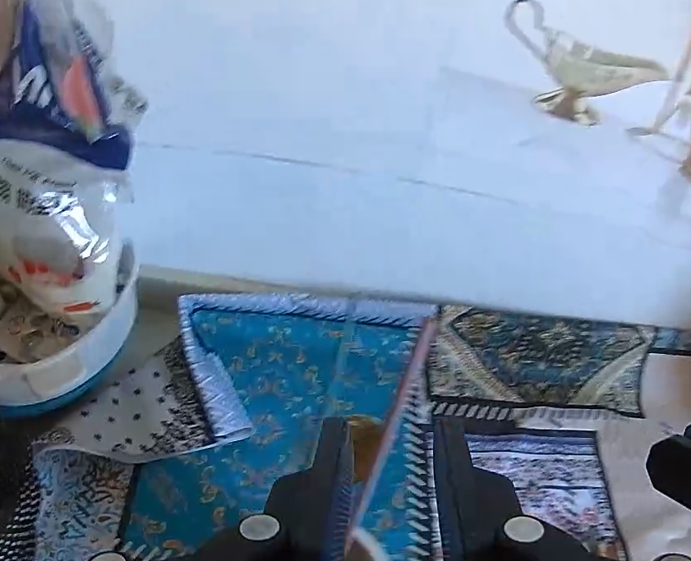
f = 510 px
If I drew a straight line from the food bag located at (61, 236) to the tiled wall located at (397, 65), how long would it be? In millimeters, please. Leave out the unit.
251
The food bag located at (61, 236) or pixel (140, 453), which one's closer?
food bag located at (61, 236)
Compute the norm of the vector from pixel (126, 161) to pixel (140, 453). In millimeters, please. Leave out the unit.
212
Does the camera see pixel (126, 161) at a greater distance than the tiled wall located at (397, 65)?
No.
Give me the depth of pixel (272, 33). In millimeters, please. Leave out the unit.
315
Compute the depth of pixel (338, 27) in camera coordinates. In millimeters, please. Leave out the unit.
310
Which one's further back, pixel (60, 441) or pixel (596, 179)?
pixel (596, 179)
